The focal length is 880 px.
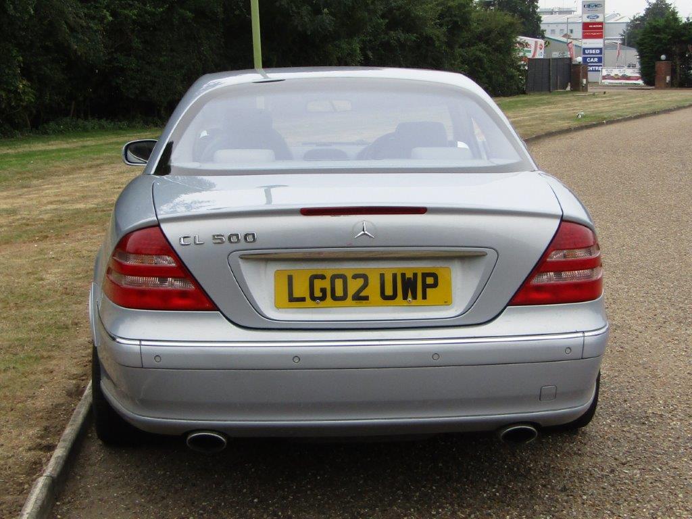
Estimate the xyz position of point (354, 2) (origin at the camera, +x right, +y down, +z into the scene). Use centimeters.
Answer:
(35, -1065, 3647)

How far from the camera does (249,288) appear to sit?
2773mm

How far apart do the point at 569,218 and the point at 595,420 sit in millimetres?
1298

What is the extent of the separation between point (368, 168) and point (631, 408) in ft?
5.78

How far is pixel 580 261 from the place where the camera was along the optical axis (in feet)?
9.62

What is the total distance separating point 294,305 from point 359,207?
37 centimetres

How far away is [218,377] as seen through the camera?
8.96 ft

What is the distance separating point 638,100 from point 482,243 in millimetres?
41124

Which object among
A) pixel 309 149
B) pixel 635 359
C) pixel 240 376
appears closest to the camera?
pixel 240 376

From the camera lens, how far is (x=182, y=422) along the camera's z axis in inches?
111

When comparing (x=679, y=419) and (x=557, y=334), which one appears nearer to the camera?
(x=557, y=334)

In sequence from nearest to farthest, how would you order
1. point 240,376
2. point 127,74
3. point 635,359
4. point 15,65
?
point 240,376 < point 635,359 < point 15,65 < point 127,74

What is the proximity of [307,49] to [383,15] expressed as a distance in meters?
10.3

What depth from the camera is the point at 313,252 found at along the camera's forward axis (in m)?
2.74

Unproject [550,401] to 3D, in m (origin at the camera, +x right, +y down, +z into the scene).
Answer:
(0.67, 0.46, 2.86)

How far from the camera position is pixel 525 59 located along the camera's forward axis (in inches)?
2354

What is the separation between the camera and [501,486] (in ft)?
10.7

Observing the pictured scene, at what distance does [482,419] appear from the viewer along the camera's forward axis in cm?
283

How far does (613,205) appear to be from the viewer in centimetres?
1061

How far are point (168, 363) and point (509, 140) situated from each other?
1816 mm

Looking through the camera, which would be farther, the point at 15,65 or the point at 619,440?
the point at 15,65

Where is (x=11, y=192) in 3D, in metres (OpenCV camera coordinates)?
(-4.79, -0.96, 12.62)

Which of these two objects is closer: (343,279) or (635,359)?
(343,279)
